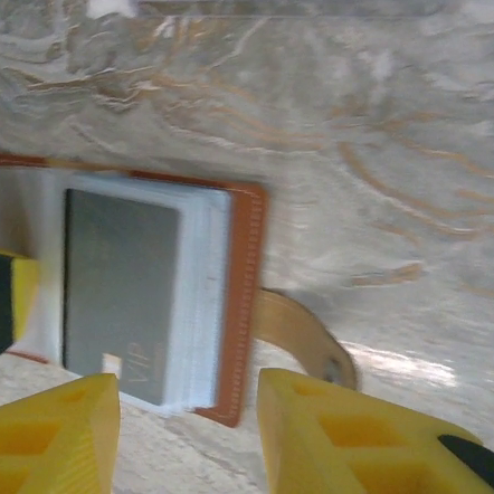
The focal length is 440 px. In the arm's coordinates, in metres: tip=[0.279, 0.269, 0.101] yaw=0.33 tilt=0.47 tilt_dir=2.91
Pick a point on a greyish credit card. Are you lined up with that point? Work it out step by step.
Greyish credit card: pixel (121, 241)
Spot straight below the gripper: (273, 276)
Offset right in the picture ≈ -0.058 m
Offset up in the picture ≈ 0.013 m
Picture right, in the arm's axes = (cos(yaw), sin(yaw)) = (cos(0.33), sin(0.33)) = (0.946, 0.324)
Picture up, in the arm's axes = (-sin(yaw), cos(yaw)) = (-0.324, 0.946)
Move = offset right × picture right + offset up × picture up = -0.058 × (0.946, 0.324) + 0.013 × (-0.324, 0.946) = (-0.059, -0.006) m
Target = tip + move = (0.279, 0.269) + (-0.059, -0.006) = (0.220, 0.263) m
Distance to move = √((-0.059)² + (-0.006)²) = 0.059 m
Lined up (within 0.02 m)? 0.059 ≥ 0.02, so no
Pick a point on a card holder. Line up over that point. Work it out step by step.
Card holder: pixel (257, 312)
Spot straight below the gripper: (273, 276)
Offset right in the picture ≈ -0.005 m
Offset up in the picture ≈ -0.014 m
Picture right, in the arm's axes = (cos(yaw), sin(yaw)) = (cos(0.33), sin(0.33)) = (0.946, 0.324)
Picture up, in the arm's axes = (-sin(yaw), cos(yaw)) = (-0.324, 0.946)
Move = offset right × picture right + offset up × picture up = -0.005 × (0.946, 0.324) + (-0.014) × (-0.324, 0.946) = (0.000, -0.015) m
Target = tip + move = (0.279, 0.269) + (0.000, -0.015) = (0.279, 0.254) m
Distance to move = √(0.000² + (-0.015)²) = 0.015 m
Lined up before the move (within 0.02 m)? 0.015 < 0.02, so yes
